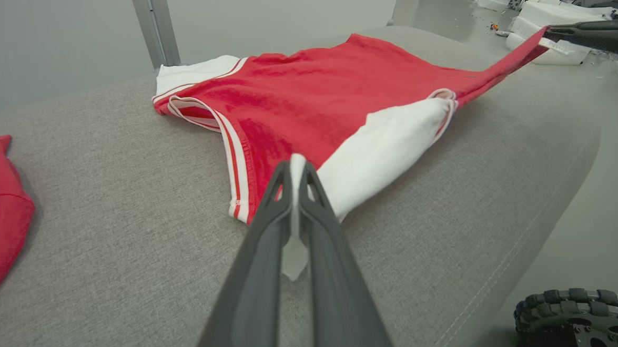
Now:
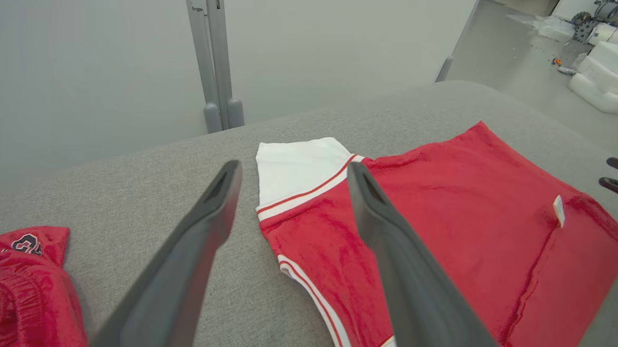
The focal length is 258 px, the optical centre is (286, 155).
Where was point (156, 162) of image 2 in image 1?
[97, 89]
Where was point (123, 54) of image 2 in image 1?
[64, 19]
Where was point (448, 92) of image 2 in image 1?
[375, 30]
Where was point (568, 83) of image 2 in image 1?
[505, 43]
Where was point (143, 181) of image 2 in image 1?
[83, 101]
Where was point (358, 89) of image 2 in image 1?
hidden
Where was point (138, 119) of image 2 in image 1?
[87, 87]
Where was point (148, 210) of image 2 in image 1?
[86, 116]
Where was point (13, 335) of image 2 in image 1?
out of view
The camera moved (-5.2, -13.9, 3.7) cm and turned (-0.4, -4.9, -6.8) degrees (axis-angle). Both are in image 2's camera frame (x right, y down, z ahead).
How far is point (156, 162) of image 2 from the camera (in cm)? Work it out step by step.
Match in image 1: (97, 89)
Lens distortion: small
Without the rotation = (97, 89) rotated by (0.4, 4.9, 6.8) degrees = (137, 71)
Shift in y = 71 − 162 = -91 px
Pixels from centre = 71 − 155 = -84 px
Depth = (focal length × move down − pixels from centre × move ahead) ÷ shift = (258 × (-13.9) − (-84) × 3.7) ÷ (-91) = (-3586.2 − (-310.8)) ÷ (-91) = -3275.4 ÷ (-91) = 36.0 cm
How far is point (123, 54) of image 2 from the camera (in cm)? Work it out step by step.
Match in image 1: (64, 19)
Lens distortion: too large to triangulate
Estimated depth ≈ 52.3 cm
